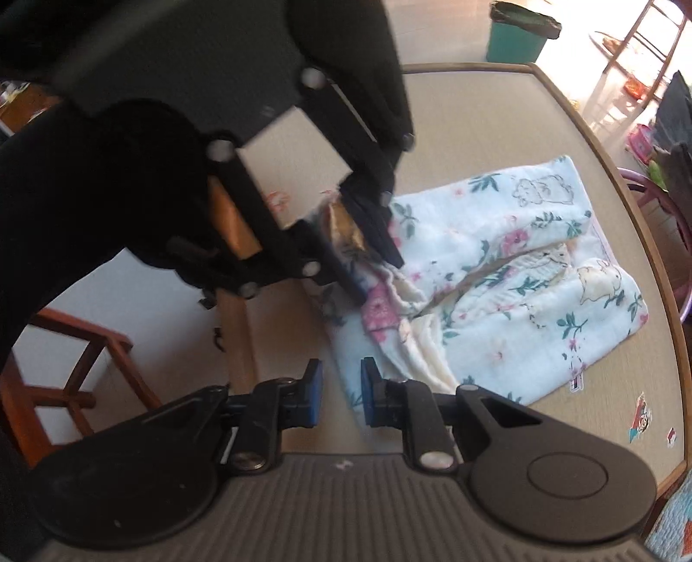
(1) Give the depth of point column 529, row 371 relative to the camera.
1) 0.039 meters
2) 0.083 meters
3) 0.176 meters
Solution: 3) 0.176 meters
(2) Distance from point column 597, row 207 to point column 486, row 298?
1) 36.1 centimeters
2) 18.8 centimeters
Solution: 2) 18.8 centimeters
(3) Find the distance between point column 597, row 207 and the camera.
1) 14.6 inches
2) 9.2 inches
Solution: 2) 9.2 inches
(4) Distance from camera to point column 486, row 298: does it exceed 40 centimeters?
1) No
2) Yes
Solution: 1) No
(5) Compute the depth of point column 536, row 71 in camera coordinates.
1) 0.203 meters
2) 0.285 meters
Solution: 2) 0.285 meters
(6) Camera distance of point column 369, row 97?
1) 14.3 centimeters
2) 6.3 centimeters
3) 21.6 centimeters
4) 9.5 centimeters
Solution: 4) 9.5 centimeters
